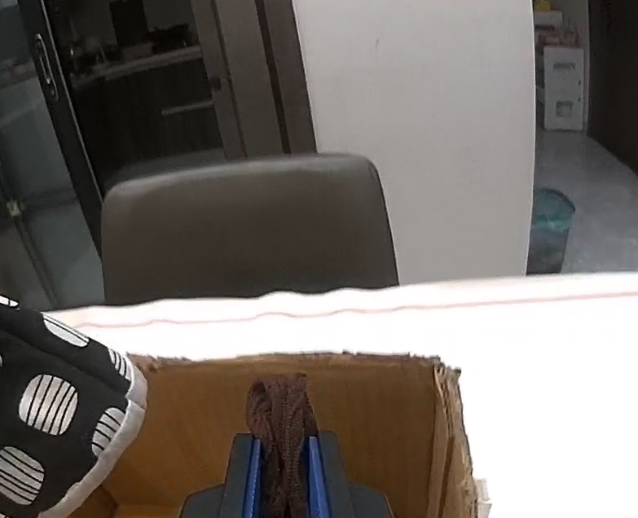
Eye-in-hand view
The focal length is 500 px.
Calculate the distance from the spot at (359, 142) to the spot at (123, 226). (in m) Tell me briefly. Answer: The straight-line distance between the spot at (359, 142) and the spot at (123, 226) is 0.82 m.
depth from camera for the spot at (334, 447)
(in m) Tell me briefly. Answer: The camera is separated from the spot at (334, 447) by 0.11 m.
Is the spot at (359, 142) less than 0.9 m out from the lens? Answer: No
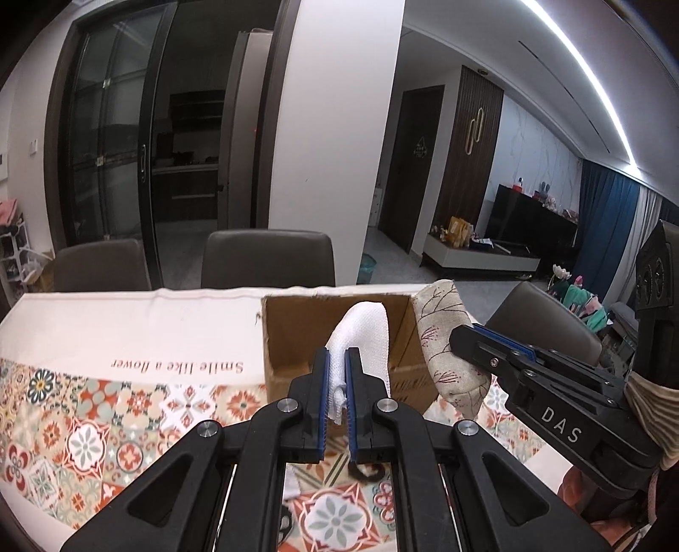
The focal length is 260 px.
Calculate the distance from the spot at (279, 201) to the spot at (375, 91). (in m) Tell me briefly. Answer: The straight-line distance between the spot at (279, 201) and the spot at (375, 91) is 0.83 m.
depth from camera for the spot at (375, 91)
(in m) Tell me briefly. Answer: The camera is separated from the spot at (375, 91) by 1.12 m.
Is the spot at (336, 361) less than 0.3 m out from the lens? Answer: Yes
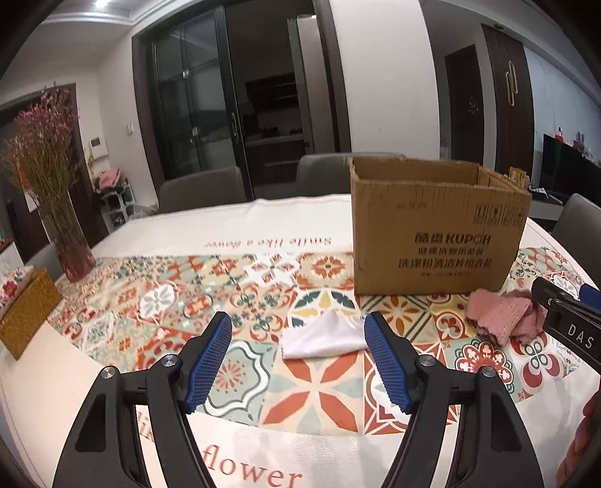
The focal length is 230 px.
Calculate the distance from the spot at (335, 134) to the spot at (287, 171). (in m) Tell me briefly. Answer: The straight-line distance between the spot at (335, 134) and the spot at (287, 171) is 1.98 m.
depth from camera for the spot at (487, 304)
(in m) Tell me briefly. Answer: The camera is separated from the spot at (487, 304) by 0.20 m.
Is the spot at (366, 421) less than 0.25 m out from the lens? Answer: Yes
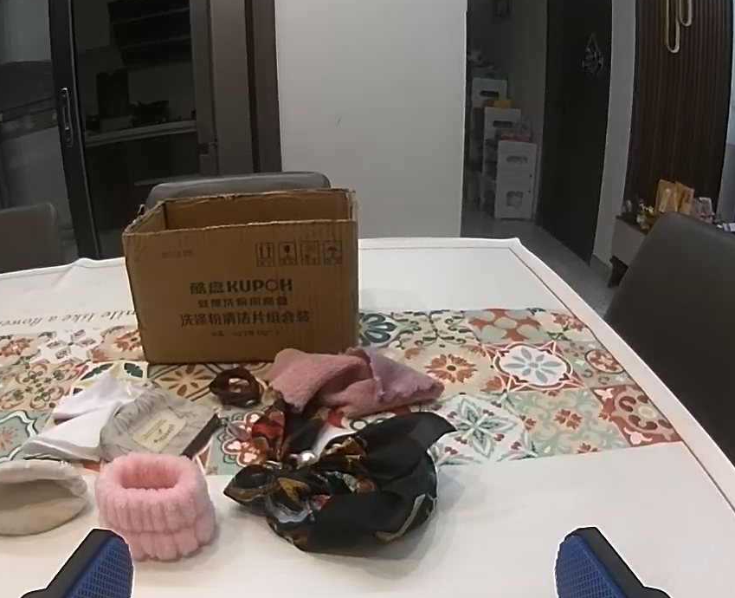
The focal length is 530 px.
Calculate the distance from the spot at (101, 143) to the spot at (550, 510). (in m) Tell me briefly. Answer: The straight-line distance between the spot at (101, 143) and the spot at (550, 510) is 3.83 m.
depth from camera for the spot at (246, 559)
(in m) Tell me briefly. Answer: The camera is separated from the spot at (246, 559) by 0.32 m.
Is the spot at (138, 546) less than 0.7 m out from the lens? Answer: Yes
